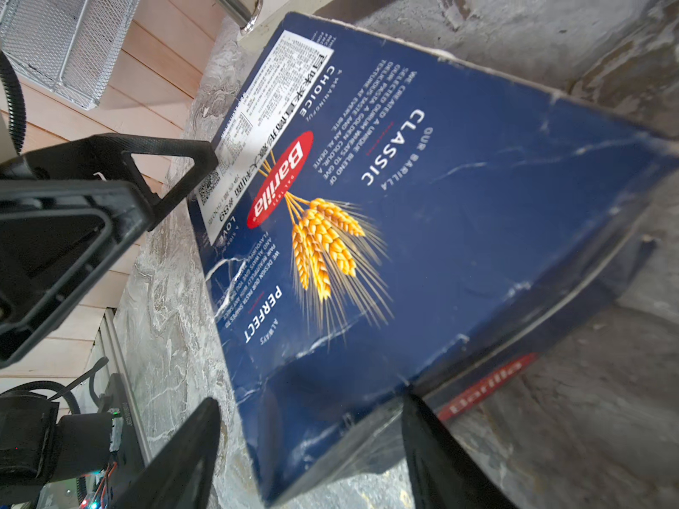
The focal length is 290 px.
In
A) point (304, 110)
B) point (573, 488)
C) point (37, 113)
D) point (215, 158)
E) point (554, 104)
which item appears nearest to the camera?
point (554, 104)

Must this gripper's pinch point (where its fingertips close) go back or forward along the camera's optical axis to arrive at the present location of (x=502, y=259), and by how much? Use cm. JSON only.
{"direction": "back", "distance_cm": 2.3}

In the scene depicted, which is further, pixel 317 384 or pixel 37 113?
pixel 37 113

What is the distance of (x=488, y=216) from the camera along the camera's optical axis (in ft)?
0.250

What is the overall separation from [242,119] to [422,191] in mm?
137

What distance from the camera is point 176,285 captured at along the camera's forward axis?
0.354 meters

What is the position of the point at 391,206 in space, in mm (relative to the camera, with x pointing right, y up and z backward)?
(16, 15, -95)

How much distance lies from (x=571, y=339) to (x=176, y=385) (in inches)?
12.75

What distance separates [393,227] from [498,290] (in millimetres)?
33

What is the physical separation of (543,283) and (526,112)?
1.60 inches

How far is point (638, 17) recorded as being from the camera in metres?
0.128

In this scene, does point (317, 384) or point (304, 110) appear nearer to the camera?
point (317, 384)

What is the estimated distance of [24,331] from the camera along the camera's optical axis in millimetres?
95

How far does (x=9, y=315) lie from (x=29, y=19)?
579 mm

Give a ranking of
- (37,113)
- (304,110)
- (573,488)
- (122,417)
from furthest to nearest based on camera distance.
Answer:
(37,113), (122,417), (304,110), (573,488)

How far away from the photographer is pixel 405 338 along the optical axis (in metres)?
0.080

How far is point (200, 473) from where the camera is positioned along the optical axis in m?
0.068

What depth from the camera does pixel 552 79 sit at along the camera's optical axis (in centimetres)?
14.2

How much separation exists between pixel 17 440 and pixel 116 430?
9.3cm

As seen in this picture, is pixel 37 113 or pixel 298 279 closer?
pixel 298 279

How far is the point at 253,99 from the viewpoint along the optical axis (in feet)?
0.568

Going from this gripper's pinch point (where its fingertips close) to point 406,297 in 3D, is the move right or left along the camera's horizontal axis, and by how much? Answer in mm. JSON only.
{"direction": "right", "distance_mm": 30}

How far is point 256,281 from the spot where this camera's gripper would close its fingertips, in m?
0.055

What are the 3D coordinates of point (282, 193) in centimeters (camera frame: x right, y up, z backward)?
(-2.7, 2.7, -13.1)

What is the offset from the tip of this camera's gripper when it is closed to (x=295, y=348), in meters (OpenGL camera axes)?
(-0.004, 0.018, -0.006)

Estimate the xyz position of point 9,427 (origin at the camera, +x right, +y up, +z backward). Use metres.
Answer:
(-0.321, -0.158, -0.243)

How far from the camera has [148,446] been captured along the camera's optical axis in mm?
290
